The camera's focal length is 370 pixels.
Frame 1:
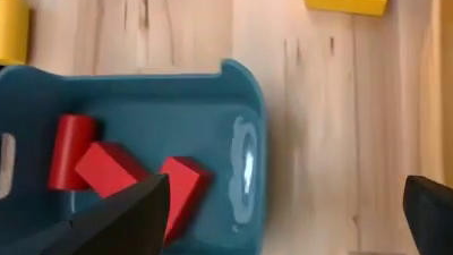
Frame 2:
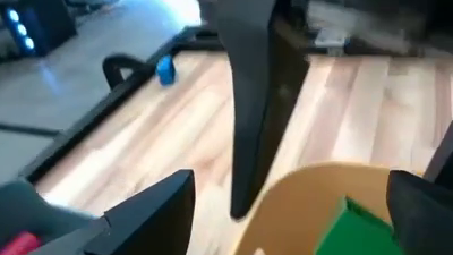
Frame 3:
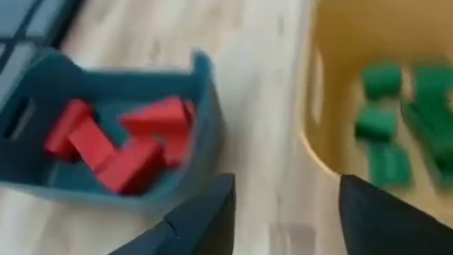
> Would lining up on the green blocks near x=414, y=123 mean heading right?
Yes
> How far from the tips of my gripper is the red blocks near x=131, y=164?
About 10.1 inches
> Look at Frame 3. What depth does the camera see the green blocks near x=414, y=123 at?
About 12.3 inches
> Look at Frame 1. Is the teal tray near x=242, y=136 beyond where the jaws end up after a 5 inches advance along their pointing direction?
Yes
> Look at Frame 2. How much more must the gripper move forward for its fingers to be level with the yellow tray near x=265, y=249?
About 4.1 inches
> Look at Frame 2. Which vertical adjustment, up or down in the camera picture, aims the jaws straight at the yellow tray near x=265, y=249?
Down
